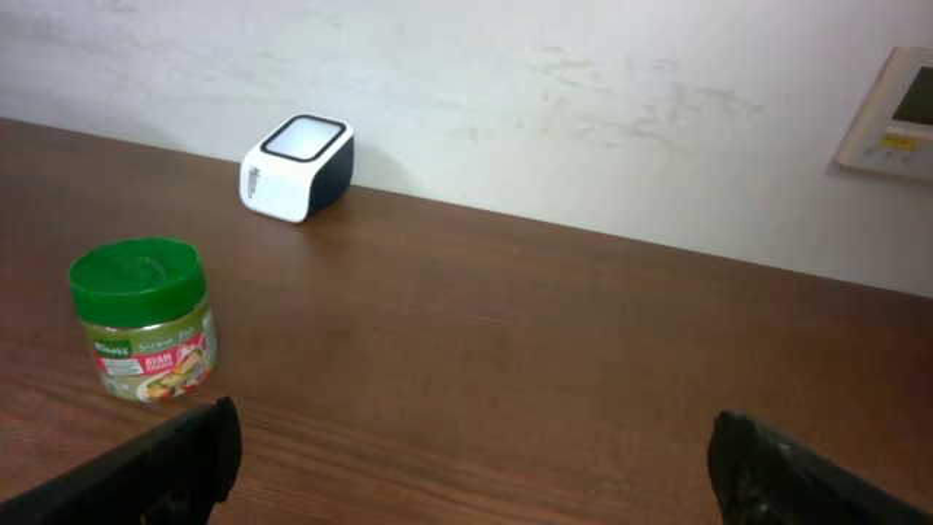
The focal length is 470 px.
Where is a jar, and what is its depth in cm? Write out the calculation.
Pixel: (137, 276)
Endpoints: (128, 239), (163, 399)
Size in pixels = √((163 − 128)² + (399 − 239)²) = 164 px
Real size ≈ 10.1 cm
Depth = focal length × real size / size in pixels = 470 × 10.1 / 164 = 28.9 cm
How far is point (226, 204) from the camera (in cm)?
54.5
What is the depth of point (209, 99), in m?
0.628
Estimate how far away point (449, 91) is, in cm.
57.3
